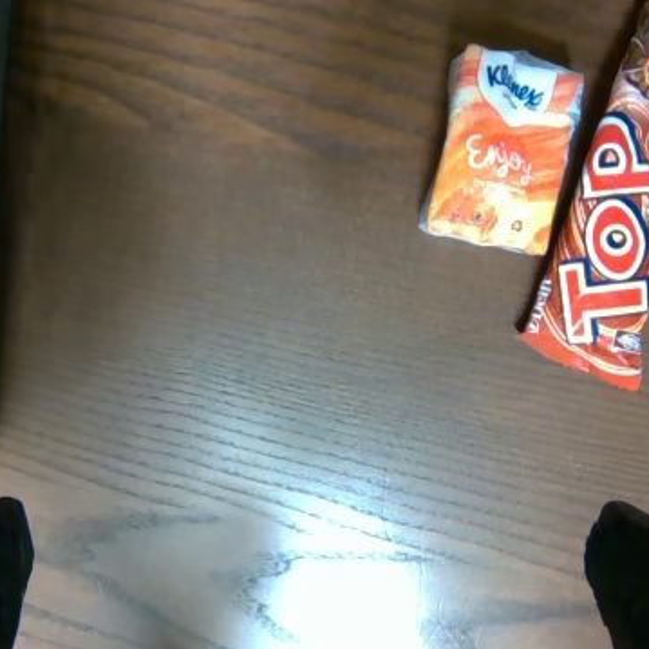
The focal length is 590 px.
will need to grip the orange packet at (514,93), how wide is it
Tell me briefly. Probably around 5.1 cm.
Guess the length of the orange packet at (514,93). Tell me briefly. About 7.7 cm, I think.
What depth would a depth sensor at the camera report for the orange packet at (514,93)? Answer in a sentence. I'd say 22.8 cm.
